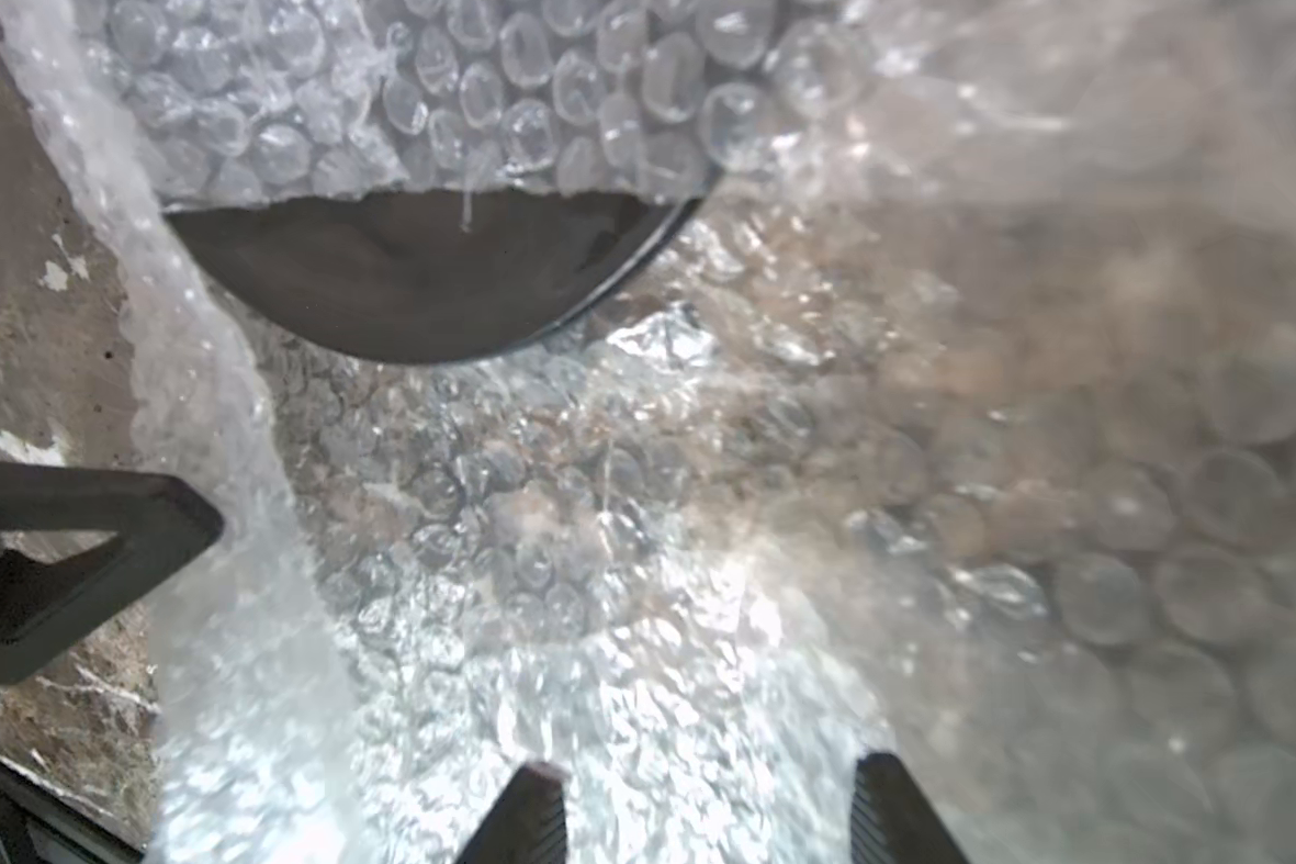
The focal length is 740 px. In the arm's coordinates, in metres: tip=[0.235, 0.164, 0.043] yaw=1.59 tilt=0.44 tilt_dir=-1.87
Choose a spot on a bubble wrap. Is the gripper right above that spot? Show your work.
Bubble wrap: pixel (1152, 440)
Going straight down, the gripper lands at: (795, 631)
Gap right in the picture ≈ 0.046 m
Gap up in the picture ≈ 0.041 m
Picture right, in the arm's axes = (cos(yaw), sin(yaw)) = (cos(1.59), sin(1.59)) = (-0.019, 1.000)
Picture up, in the arm's axes = (-sin(yaw), cos(yaw)) = (-1.000, -0.019)
Move = gap right * picture right + gap up * picture up = 0.046 * (-0.019, 1.000) + 0.041 * (-1.000, -0.019) = (-0.042, 0.045) m
New position = tip + move = (0.235, 0.164) + (-0.042, 0.045) = (0.193, 0.209) m
Length of the move = sqrt((-0.042)^2 + 0.045^2) = 0.062 m
Lined up (within 0.02 m)? 0.062 >= 0.02, so no
